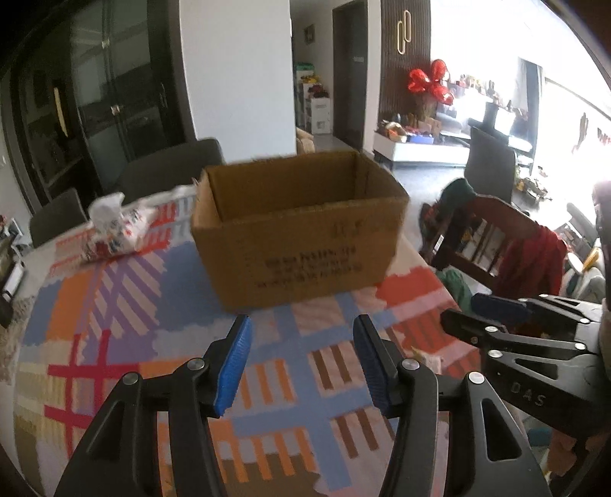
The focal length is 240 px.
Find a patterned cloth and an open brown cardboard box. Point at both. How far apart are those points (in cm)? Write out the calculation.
Patterned cloth: pixel (153, 306), depth ≈ 31.5 cm
Open brown cardboard box: pixel (306, 233), depth ≈ 23.1 cm
Gap across the image ≈ 26.1 cm
Depth gap = 31.5 - 23.1 = 8.4 cm
Straight-line distance = √(gap across the image² + depth gap²) = √(26.1² + 8.4²) = 27.4 cm
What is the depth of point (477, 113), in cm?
211.6
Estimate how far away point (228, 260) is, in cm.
23.5
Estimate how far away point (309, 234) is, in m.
0.233
